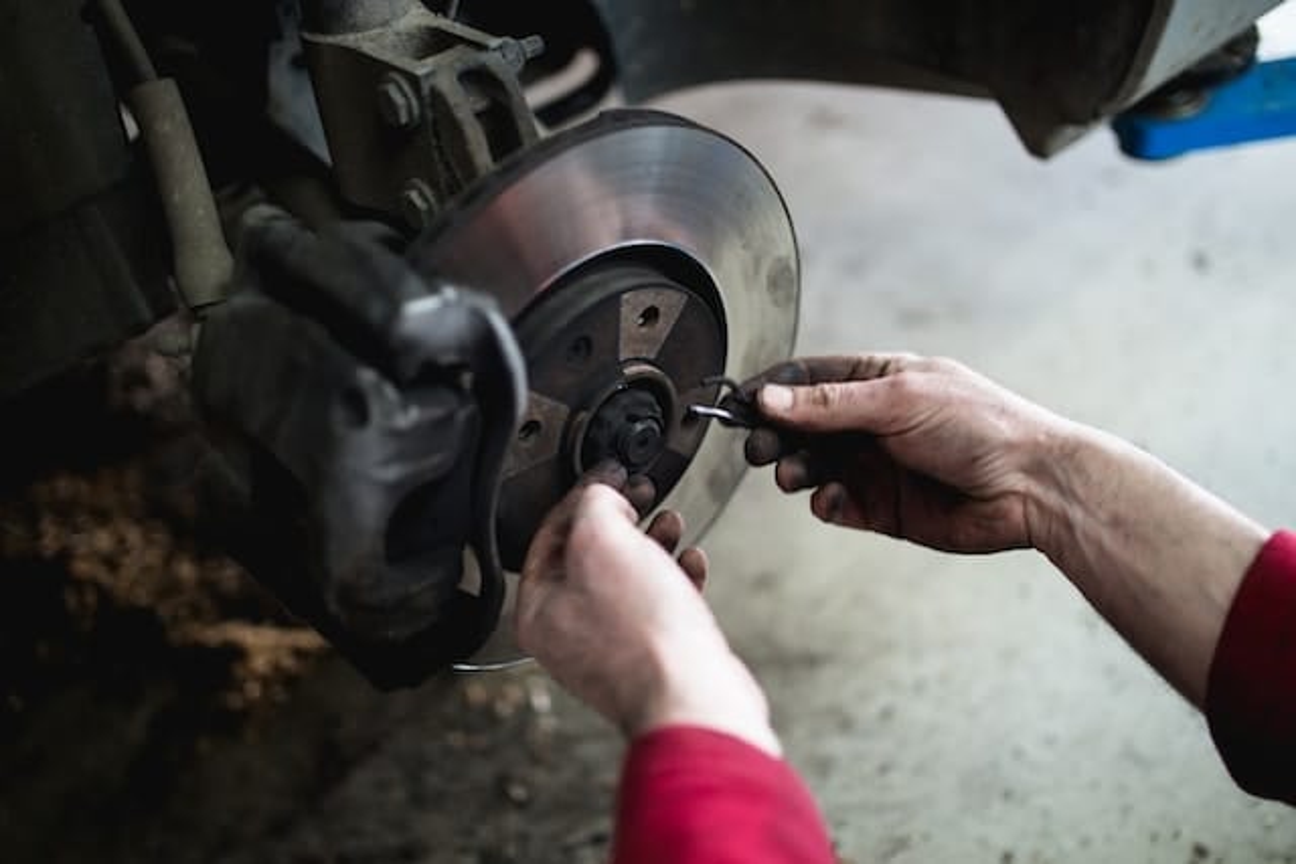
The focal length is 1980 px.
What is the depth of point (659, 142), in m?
0.877
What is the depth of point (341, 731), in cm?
124.5
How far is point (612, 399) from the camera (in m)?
0.892
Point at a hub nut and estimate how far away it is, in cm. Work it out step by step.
Pixel: (626, 432)
Opposite edges: (584, 466), (661, 403)
Apparent size = sqrt((661 - 584)^2 + (466 - 403)^2) = 99 px
Real size ≈ 4.5 cm
Depth = focal length * real size / apparent size = 1980 * 4.5 / 99 = 90.0 cm
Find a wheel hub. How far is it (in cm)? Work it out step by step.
Pixel: (608, 383)
Opposite edges: (507, 565), (681, 266)
Apparent size = sqrt((681 - 507)^2 + (565 - 266)^2) = 346 px
Real size ≈ 15.6 cm
Depth = focal length * real size / apparent size = 1980 * 15.6 / 346 = 89.3 cm
